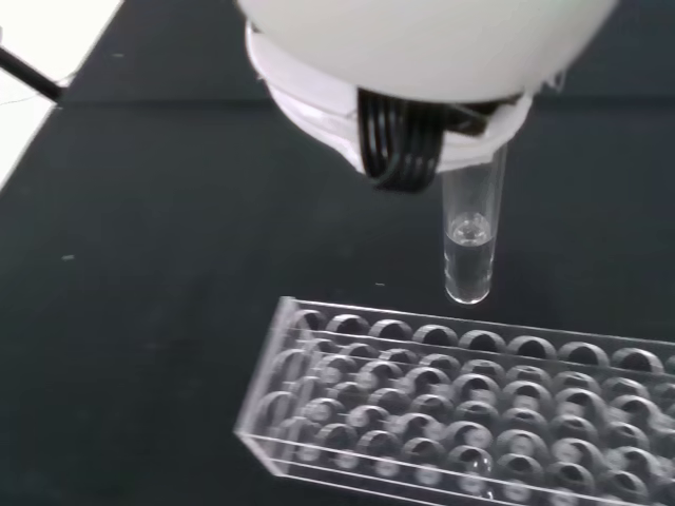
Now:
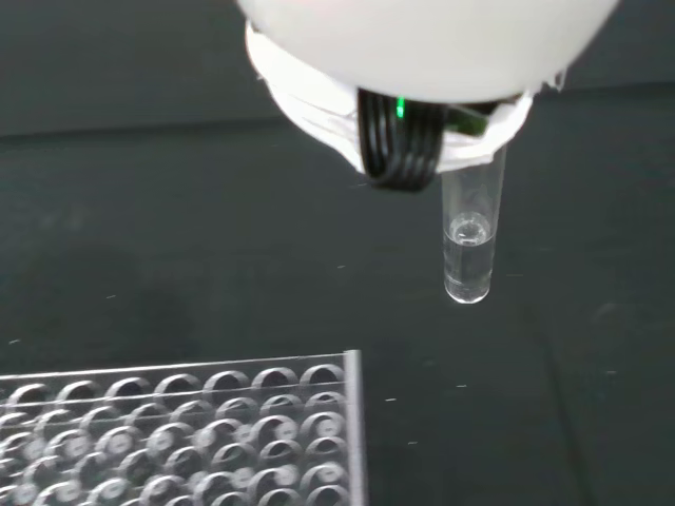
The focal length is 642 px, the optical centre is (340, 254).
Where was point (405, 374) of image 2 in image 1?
out of view
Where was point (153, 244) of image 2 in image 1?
[509, 214]
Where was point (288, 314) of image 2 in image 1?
[659, 305]
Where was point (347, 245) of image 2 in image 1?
out of view
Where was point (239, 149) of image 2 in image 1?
[599, 128]
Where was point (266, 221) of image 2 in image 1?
[631, 205]
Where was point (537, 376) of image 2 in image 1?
out of view
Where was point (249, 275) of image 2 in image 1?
[613, 259]
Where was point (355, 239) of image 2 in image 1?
out of view
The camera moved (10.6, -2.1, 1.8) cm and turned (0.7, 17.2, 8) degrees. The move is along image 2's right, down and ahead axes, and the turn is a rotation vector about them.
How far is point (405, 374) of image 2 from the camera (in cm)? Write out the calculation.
In image 1: out of view, so can't triangulate
Estimated depth ≈ 39.5 cm
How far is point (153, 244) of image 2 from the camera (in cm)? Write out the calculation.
In image 1: (509, 214)
Lens distortion: small
Corrected for the turn = (509, 214) rotated by (-0.7, -17.2, -8) degrees = (307, 214)
Disparity in x = 307 - 153 = 154 px
Pixels from centre = 307 - 340 = -33 px
Depth = (focal length * move right - pixels from centre * move ahead) / disparity = (642 * 10.6 - (-33) * 1.8) / 154 = (6805.2 - (-59.4)) / 154 = 6864.6 / 154 = 44.6 cm
